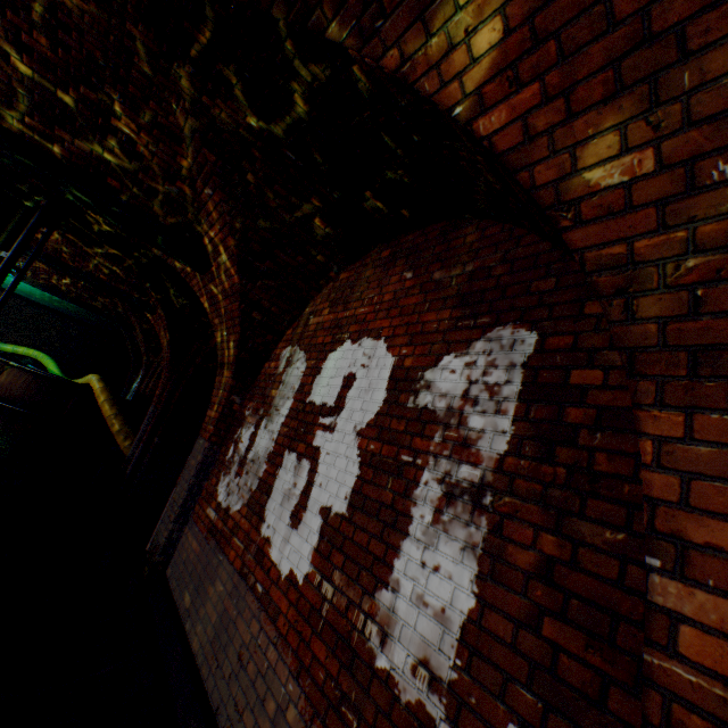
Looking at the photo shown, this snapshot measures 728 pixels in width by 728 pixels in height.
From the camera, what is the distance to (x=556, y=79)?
4.25 ft

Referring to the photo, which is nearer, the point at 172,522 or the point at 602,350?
the point at 602,350

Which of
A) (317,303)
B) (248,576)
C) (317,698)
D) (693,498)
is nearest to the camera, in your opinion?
(693,498)

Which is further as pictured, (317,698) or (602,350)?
(317,698)

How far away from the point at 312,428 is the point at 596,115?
2.74 m

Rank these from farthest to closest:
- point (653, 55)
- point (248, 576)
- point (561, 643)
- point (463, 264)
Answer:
point (248, 576) > point (463, 264) > point (561, 643) > point (653, 55)

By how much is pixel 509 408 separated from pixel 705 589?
0.99m

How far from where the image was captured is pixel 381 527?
2154 millimetres

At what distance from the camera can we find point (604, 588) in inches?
50.4

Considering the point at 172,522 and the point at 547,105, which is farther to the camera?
the point at 172,522

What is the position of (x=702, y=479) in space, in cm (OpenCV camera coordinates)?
(94, 32, 101)

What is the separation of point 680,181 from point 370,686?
242 cm

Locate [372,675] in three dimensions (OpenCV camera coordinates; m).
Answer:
(0.04, 1.53, 1.80)

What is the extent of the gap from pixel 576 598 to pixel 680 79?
1718mm

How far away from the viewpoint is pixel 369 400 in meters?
2.78

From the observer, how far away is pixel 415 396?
241 centimetres

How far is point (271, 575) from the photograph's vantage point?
276cm

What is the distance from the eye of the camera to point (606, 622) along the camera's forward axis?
48.8 inches

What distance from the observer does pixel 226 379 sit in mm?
4777

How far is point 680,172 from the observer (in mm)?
1102

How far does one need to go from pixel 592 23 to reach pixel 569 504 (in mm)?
1698

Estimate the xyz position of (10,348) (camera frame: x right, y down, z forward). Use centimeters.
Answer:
(-1516, -66, 1562)

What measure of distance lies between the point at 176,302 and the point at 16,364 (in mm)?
6109
